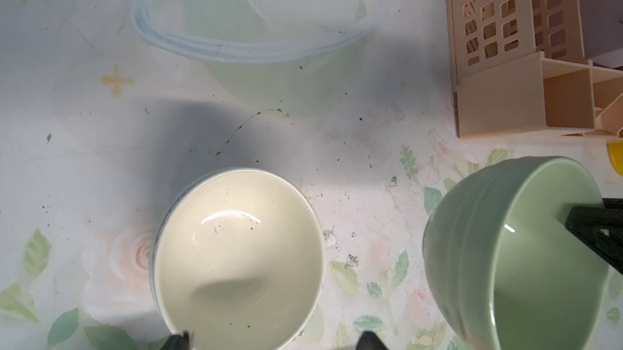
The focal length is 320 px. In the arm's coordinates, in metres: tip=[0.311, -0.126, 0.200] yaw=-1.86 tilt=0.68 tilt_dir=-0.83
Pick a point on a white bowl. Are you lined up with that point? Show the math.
White bowl: at (239, 245)
Spot straight below the gripper: (189, 246)
Gap right in the picture ~ 0.043 m
Gap up in the picture ~ -0.003 m
Picture right, in the arm's axes = (cos(yaw), sin(yaw)) = (cos(-1.86), sin(-1.86)) = (-0.285, -0.958)
Picture up, in the arm's axes = (-sin(yaw), cos(yaw)) = (0.958, -0.285)
Move = gap right * picture right + gap up * picture up = 0.043 * (-0.285, -0.958) + (-0.003) * (0.958, -0.285) = (-0.015, -0.040) m
Target = tip + move = (0.311, -0.126) + (-0.015, -0.040) = (0.296, -0.166) m
Distance to move = sqrt((-0.015)**2 + (-0.040)**2) = 0.043 m
Lined up (within 0.02 m)? 0.043 >= 0.02, so no
